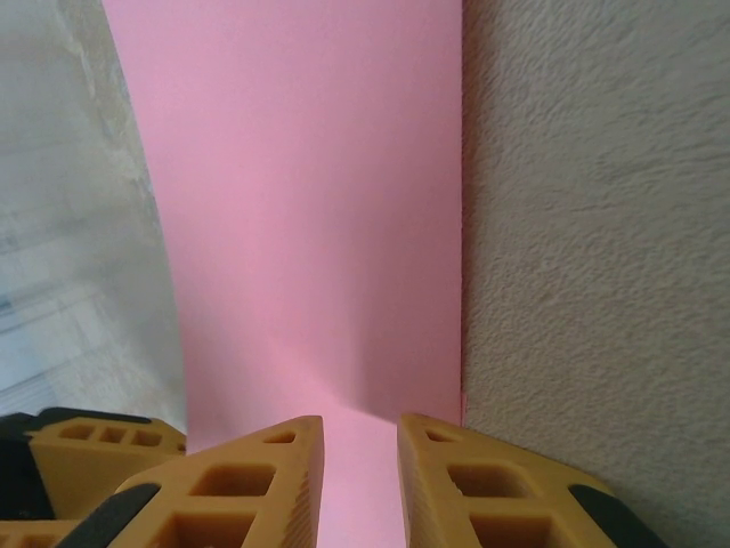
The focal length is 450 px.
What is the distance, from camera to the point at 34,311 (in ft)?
1.36

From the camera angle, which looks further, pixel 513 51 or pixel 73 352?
pixel 73 352

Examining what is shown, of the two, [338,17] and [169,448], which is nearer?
[338,17]

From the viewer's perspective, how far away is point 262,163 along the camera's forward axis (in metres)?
0.09

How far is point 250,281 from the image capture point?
115 mm

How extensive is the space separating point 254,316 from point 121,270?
0.10m

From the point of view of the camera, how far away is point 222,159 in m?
0.10

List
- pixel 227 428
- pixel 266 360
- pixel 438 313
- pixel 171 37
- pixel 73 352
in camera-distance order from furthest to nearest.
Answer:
pixel 73 352, pixel 227 428, pixel 266 360, pixel 171 37, pixel 438 313

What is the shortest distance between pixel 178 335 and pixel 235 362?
39 mm

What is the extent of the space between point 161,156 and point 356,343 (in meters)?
0.08

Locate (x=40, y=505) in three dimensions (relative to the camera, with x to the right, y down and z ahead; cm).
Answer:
(-11.0, 8.0, 15.3)

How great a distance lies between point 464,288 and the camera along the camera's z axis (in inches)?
2.71

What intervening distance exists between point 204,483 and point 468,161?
6.1 cm

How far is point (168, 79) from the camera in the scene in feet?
0.35

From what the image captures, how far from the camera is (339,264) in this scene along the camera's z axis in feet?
0.29

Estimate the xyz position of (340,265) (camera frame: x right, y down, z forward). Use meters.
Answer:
(-0.004, -0.001, 0.089)

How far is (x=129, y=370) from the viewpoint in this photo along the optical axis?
0.790ft

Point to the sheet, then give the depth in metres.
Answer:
[308, 206], 0.089 metres
